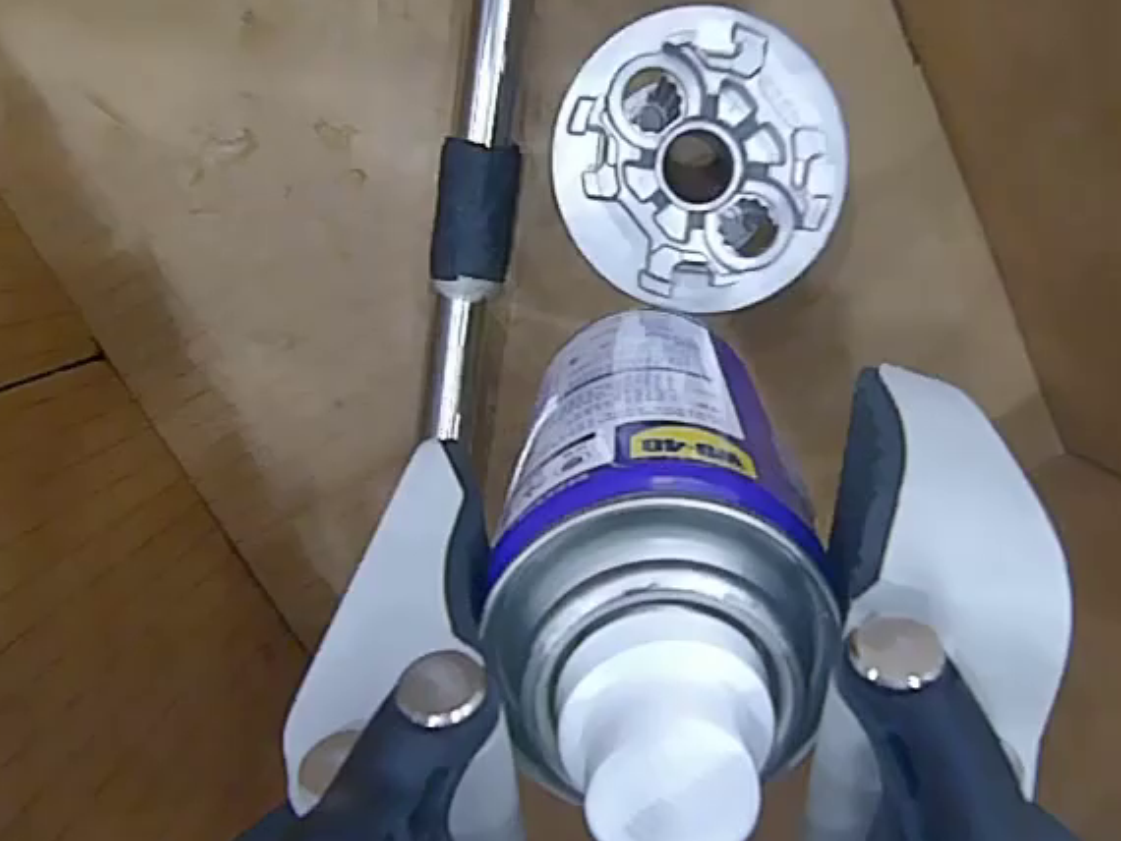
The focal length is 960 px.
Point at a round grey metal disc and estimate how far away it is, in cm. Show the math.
Pixel: (701, 134)
Opposite edges: (551, 159), (846, 159)
Size in the image = 846 - 551 = 295 px
Real size ≈ 5.9 cm
Distance from the camera = focal length * real size / size in the image = 960 * 5.9 / 295 = 19.2 cm
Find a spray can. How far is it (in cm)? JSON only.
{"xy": [657, 623], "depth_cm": 9.6}
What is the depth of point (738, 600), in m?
0.099
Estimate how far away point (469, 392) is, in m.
0.243
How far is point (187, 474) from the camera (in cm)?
25.1
